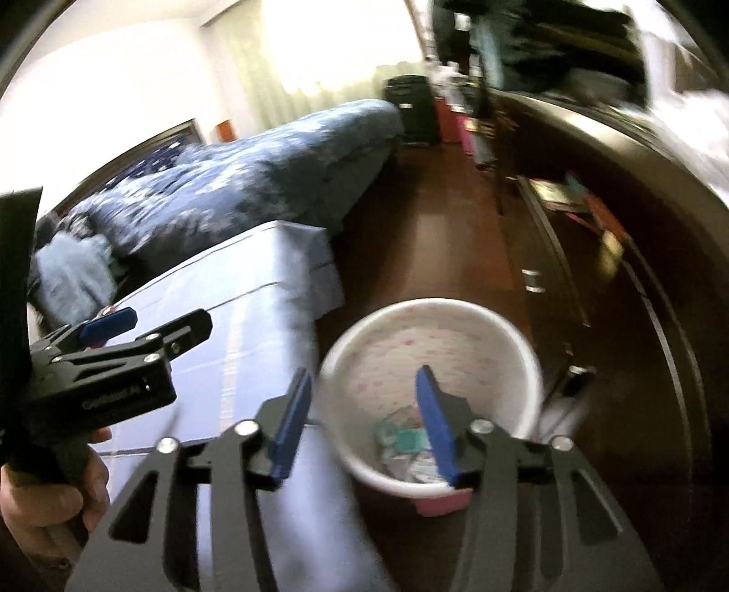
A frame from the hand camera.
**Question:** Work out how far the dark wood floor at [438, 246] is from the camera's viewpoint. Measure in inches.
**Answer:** 45.4 inches

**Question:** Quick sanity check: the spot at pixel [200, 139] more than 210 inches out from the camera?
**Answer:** No

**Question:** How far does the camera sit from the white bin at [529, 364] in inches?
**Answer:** 9.1 inches

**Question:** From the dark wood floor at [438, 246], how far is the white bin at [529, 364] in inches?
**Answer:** 38.6 inches

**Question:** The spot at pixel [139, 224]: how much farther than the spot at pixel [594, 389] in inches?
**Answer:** 15.2 inches

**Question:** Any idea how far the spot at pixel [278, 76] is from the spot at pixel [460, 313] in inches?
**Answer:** 135.7 inches

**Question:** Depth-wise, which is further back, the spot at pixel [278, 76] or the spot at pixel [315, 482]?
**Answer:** The spot at pixel [278, 76]

